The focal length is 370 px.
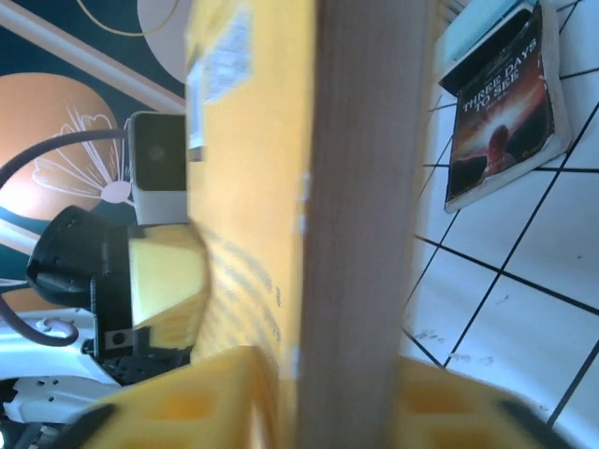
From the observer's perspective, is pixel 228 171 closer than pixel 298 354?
No

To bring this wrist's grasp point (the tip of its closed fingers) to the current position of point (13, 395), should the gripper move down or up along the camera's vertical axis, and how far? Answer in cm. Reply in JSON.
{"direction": "down", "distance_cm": 13.9}

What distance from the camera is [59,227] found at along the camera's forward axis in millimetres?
248

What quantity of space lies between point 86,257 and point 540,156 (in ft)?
1.227

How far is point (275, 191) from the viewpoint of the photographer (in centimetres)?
6.8

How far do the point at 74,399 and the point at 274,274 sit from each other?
441mm

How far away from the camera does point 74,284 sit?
0.248 m

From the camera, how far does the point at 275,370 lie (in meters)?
0.068

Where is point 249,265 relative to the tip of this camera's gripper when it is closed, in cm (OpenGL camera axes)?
(-1.4, 2.6, 0.6)

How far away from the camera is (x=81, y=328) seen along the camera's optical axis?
32.5 centimetres

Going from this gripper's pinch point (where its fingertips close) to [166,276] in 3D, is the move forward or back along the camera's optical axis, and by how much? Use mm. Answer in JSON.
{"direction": "forward", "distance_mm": 39}

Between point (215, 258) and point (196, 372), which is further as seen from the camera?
point (215, 258)

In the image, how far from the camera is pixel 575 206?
0.932 ft

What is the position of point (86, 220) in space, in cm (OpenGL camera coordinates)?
(-15.0, 0.6, -25.9)

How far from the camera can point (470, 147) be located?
43.2cm

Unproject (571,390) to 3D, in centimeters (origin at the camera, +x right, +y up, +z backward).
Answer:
(17.0, -10.1, -22.8)

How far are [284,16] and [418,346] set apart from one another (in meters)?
0.365

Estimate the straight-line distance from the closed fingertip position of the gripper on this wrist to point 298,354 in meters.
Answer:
0.038

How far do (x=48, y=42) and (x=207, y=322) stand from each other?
2.258 feet

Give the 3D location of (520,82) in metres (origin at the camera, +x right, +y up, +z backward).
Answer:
(0.237, 0.156, -0.391)

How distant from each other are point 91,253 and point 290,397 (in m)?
0.235

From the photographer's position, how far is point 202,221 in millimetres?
152

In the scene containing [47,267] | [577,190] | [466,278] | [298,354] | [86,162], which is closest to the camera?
[298,354]

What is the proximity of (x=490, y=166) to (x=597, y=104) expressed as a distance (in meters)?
0.097

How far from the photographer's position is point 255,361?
81mm

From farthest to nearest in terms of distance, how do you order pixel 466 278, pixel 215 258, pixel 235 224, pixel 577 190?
pixel 466 278 → pixel 577 190 → pixel 215 258 → pixel 235 224

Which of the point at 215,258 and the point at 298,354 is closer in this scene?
the point at 298,354
